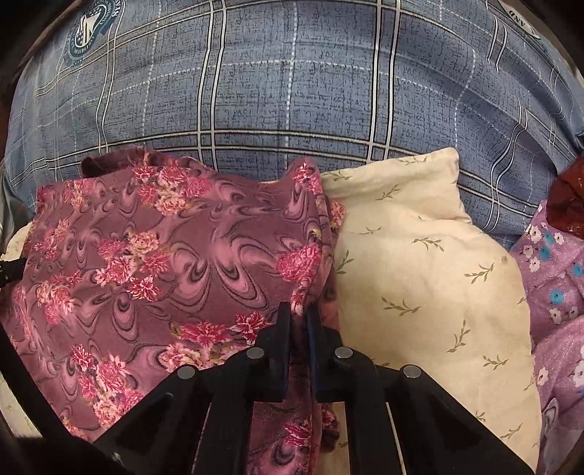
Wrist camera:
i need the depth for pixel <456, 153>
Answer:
14.2 centimeters
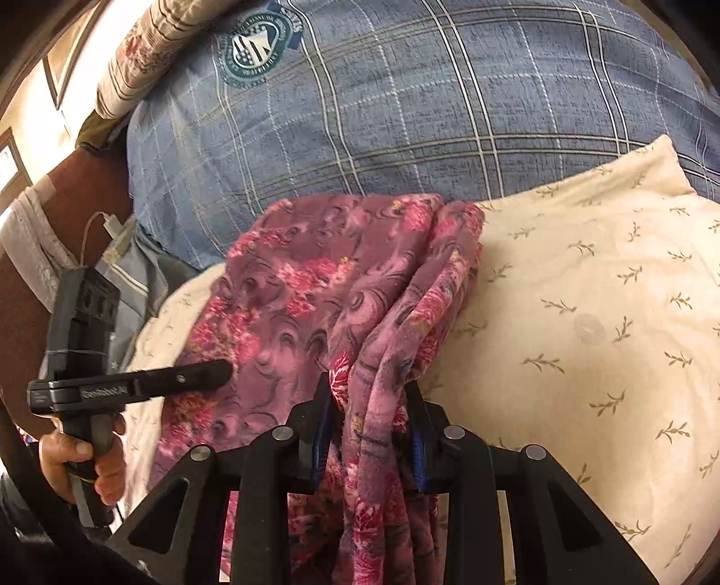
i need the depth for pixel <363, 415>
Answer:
9.1 centimeters
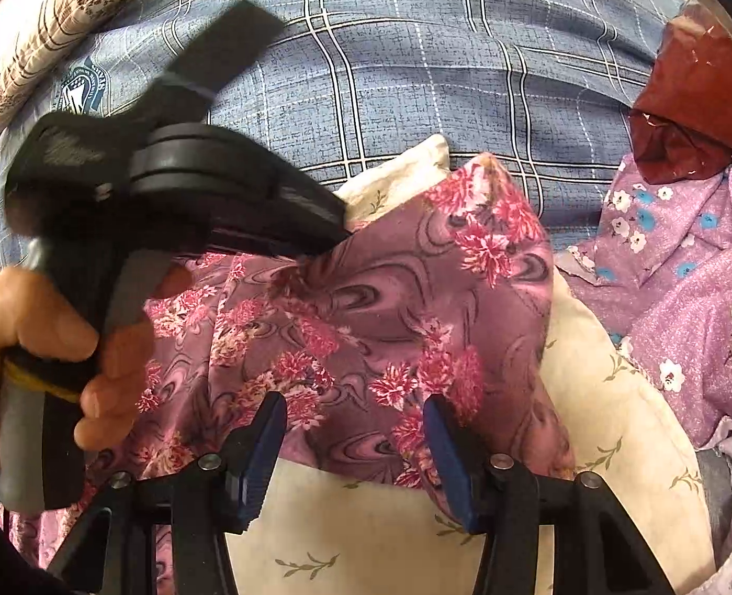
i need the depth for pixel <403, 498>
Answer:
12.0 centimeters
